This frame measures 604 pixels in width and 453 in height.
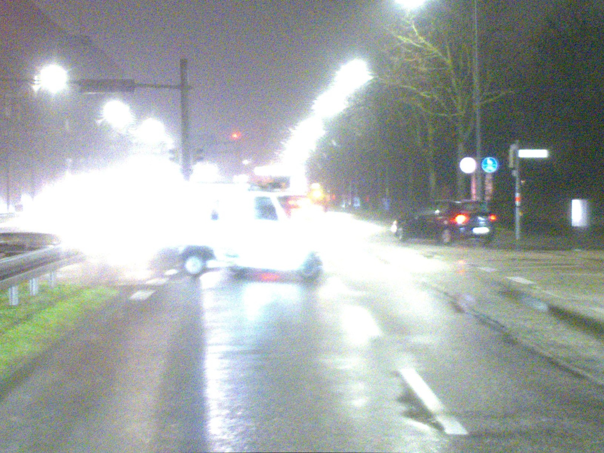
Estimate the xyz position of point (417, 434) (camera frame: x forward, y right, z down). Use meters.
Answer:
(8.54, 0.76, 1.36)

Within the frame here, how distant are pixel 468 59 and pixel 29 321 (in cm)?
4675

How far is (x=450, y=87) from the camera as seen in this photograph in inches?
2081

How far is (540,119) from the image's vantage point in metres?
45.9

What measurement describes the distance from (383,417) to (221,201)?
14474 mm

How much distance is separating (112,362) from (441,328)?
4.52m

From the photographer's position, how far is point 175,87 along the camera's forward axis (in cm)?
4530

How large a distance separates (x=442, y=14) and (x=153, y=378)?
155ft

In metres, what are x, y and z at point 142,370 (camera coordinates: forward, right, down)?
(11.58, -1.43, 1.28)

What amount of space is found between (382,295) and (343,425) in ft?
34.9

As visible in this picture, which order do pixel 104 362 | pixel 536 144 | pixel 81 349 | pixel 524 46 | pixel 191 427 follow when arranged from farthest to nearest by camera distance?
pixel 524 46
pixel 536 144
pixel 81 349
pixel 104 362
pixel 191 427

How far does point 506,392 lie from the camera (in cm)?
1045

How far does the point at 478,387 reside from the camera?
10753mm

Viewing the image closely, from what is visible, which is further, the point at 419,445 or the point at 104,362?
the point at 104,362

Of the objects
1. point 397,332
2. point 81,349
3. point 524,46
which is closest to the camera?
point 81,349

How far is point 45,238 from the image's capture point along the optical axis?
62.5ft

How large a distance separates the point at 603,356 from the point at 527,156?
3384 cm

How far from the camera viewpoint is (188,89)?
4552cm

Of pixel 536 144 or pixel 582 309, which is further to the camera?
pixel 536 144

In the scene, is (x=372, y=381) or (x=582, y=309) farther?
(x=582, y=309)

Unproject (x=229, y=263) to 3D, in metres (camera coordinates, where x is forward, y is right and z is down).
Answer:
(24.04, -1.35, 0.69)

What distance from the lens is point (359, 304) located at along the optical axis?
18084mm

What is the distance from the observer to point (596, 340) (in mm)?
14031
